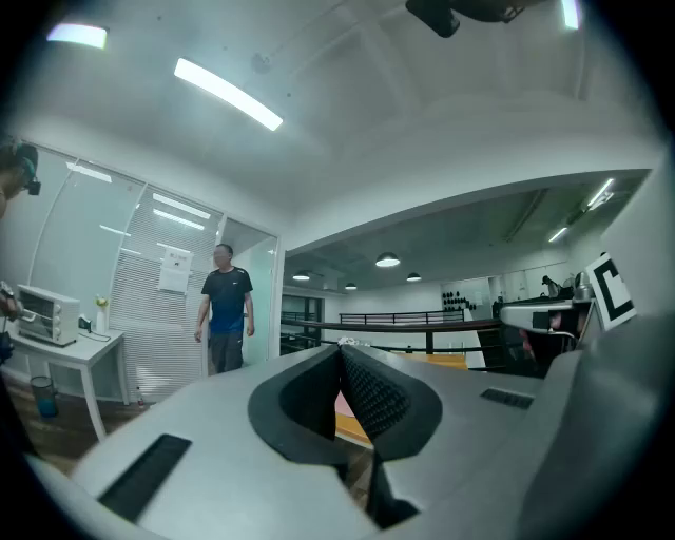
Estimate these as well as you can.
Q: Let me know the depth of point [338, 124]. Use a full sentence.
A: From the lens, point [338, 124] is about 77.4 inches away.
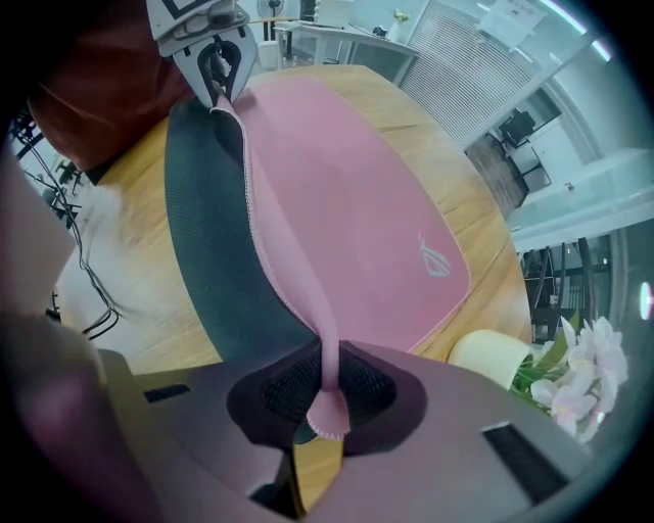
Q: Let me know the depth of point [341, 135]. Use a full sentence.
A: From the lens, point [341, 135] is about 6.5 inches away.
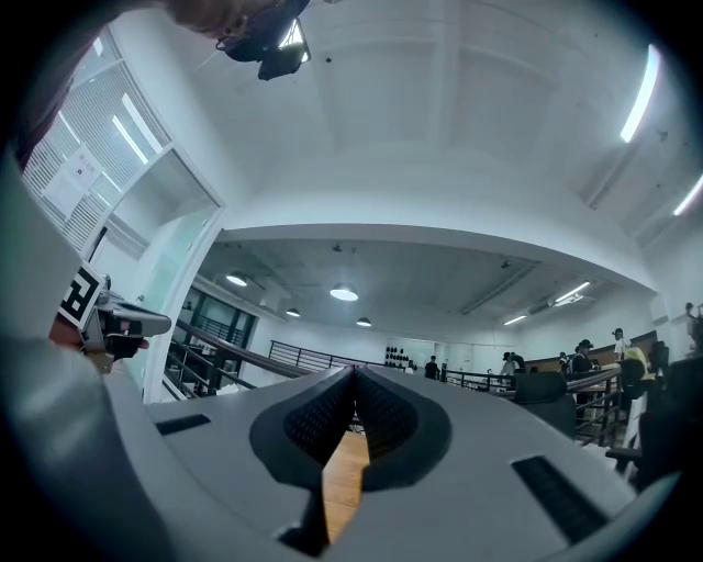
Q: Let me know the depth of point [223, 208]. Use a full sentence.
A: From the lens, point [223, 208] is about 63.3 inches away.
